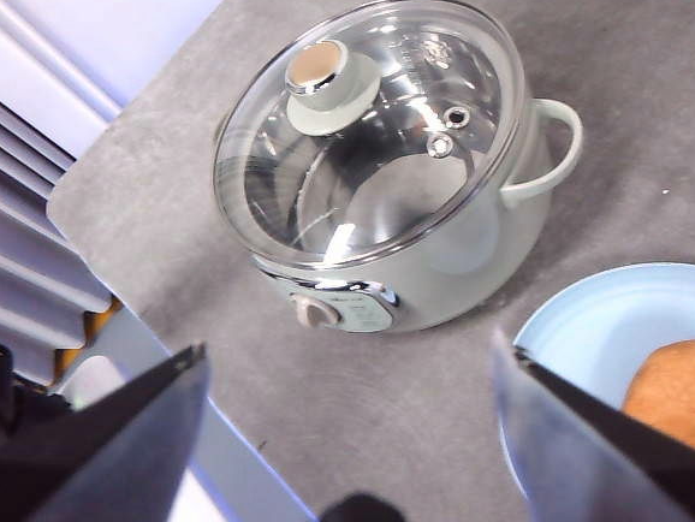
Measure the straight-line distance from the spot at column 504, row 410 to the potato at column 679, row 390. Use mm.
Around 233 millimeters.
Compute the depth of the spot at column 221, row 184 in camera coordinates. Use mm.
Roughly 420 millimeters.
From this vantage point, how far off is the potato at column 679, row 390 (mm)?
It's about 298 millimeters away.
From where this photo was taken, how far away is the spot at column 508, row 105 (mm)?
352 millimeters or so.
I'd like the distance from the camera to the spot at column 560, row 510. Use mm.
Approximately 99 millimeters.
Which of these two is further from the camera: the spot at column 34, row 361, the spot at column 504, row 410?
Farther: the spot at column 34, row 361
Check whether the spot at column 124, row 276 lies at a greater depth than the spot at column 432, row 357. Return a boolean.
true
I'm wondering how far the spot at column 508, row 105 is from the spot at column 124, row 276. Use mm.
I'd say 472 millimeters.
